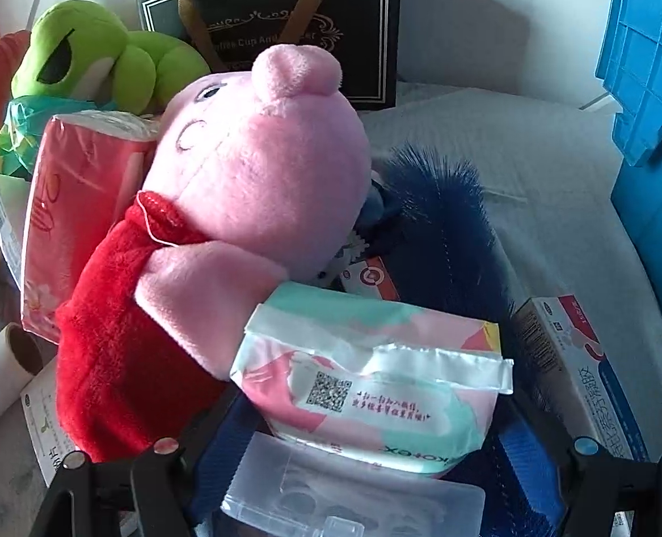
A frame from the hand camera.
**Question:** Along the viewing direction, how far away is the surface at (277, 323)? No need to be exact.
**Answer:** 0.10 meters, roughly.

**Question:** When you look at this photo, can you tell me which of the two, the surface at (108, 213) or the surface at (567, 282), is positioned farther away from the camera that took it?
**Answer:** The more distant is the surface at (567, 282).

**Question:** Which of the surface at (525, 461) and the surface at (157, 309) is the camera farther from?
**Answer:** The surface at (157, 309) is further.

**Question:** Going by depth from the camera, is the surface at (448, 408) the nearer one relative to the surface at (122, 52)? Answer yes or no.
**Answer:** yes

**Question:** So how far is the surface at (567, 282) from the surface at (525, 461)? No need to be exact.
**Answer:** Roughly 0.16 meters in a straight line.

